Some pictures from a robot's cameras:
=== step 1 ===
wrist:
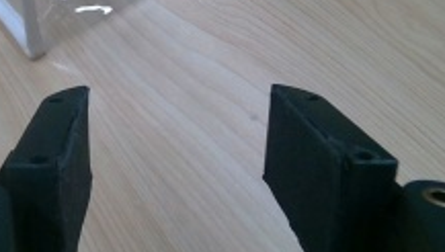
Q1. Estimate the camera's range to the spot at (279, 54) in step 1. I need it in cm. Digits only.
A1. 26.1

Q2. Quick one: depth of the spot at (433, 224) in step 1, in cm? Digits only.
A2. 7.0

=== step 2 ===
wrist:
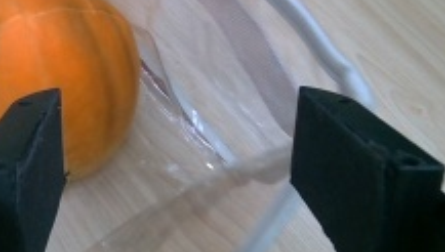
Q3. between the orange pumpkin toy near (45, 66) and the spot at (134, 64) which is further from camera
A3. spot at (134, 64)

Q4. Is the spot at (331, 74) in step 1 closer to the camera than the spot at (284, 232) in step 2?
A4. yes

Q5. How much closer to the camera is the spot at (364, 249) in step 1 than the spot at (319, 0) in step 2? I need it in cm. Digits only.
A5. 31.4

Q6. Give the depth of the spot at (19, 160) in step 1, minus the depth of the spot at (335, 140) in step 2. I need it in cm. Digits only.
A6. -2.2

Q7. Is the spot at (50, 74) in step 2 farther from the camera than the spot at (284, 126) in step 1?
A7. yes

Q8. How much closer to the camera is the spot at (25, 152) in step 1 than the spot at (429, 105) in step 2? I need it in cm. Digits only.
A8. 31.8

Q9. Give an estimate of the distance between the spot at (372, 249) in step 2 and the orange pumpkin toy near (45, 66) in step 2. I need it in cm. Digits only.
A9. 18.2

